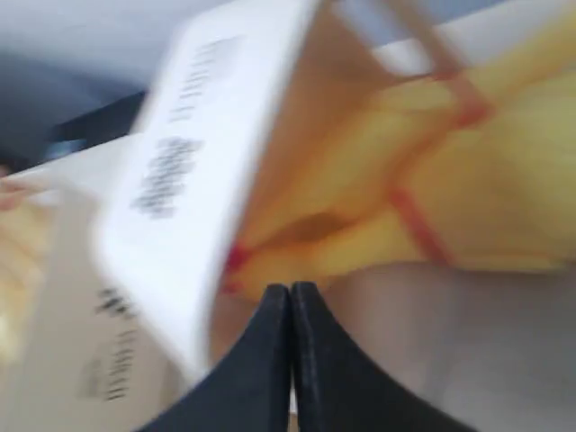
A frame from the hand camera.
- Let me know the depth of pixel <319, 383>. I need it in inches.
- Looks like 2.8 in.
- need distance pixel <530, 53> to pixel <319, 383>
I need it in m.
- Close to 0.258 m.
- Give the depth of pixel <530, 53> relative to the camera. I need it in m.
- 0.259 m from the camera.
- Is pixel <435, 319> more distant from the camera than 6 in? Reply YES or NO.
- YES.
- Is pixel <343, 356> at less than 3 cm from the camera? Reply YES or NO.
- NO.
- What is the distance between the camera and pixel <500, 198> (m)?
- Approximately 0.227 m.
